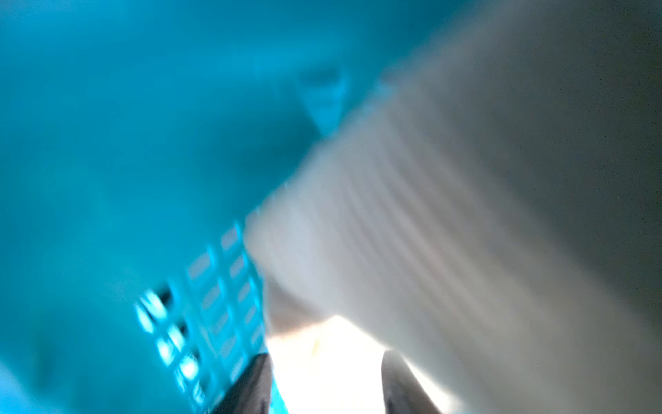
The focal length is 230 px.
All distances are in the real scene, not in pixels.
distance the spot at (251, 397) to the spot at (388, 364)	1.9 in
camera range to the spot at (251, 397)	3.0 in
the spot at (388, 364) observed depth	3.3 in
